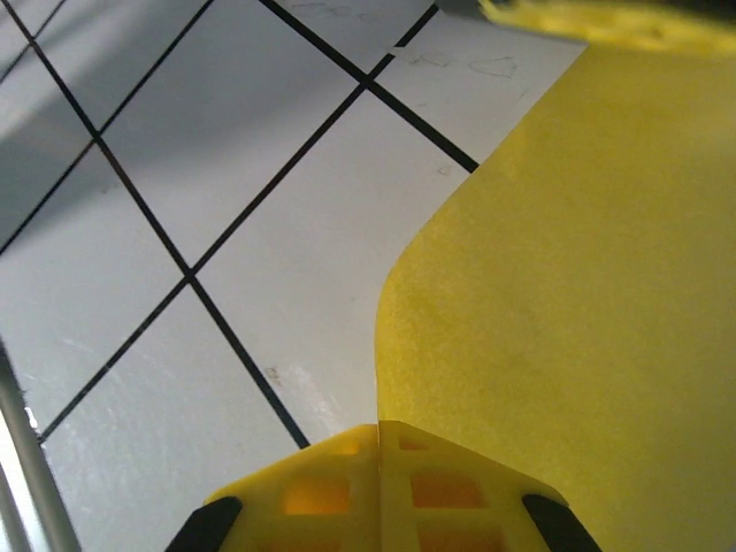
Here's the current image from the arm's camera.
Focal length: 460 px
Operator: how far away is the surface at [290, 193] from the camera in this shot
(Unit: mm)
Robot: approx. 169mm
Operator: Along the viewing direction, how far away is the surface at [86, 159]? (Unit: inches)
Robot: approx. 8.6in
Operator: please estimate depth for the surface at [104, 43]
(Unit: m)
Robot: approx. 0.233m
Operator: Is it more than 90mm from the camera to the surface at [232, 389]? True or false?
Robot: true
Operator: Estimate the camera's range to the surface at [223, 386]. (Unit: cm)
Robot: approx. 16.2cm
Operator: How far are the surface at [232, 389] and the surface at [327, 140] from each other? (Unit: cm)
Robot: approx. 9.6cm
